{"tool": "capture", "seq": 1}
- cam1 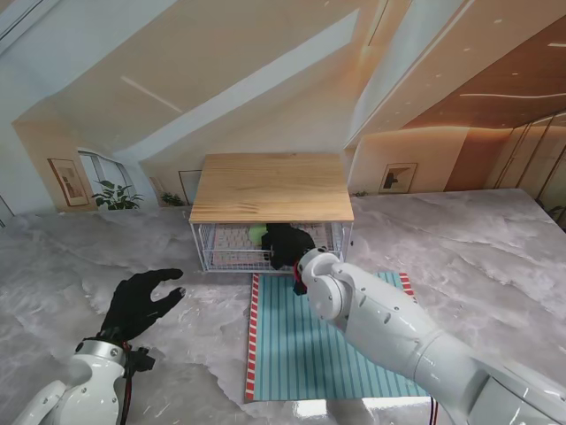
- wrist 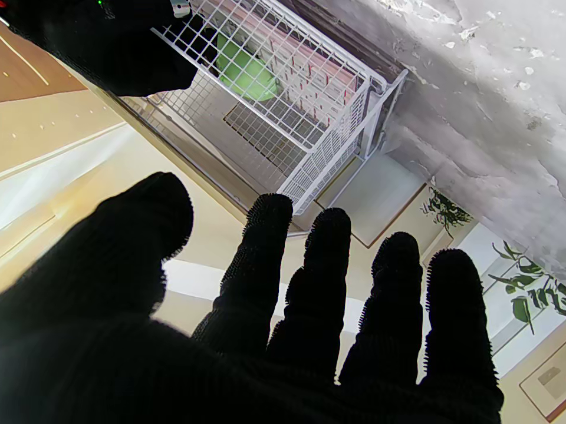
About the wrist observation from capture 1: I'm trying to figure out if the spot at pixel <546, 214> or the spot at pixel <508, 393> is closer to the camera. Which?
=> the spot at pixel <546, 214>
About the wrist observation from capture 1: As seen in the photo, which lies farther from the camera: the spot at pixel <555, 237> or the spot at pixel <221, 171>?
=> the spot at pixel <221, 171>
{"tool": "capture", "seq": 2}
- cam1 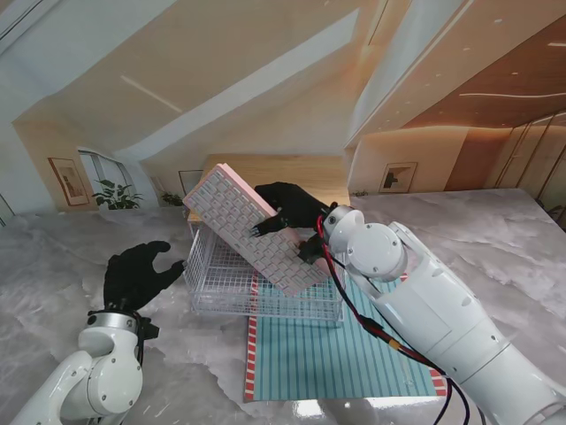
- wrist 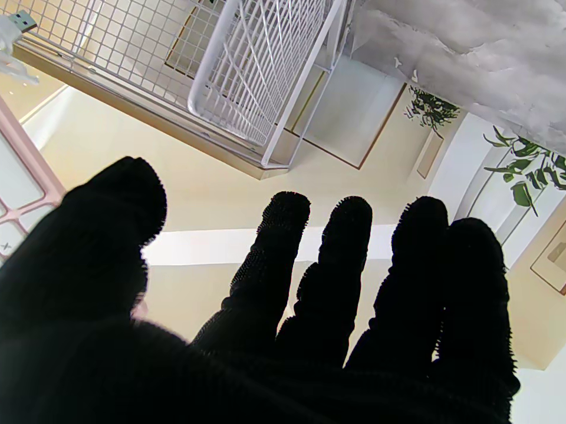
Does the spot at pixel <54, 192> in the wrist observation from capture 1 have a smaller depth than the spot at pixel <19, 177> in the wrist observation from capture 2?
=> no
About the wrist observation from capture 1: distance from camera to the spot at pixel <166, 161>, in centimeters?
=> around 60.4 cm
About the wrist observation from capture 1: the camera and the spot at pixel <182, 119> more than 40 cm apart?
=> yes
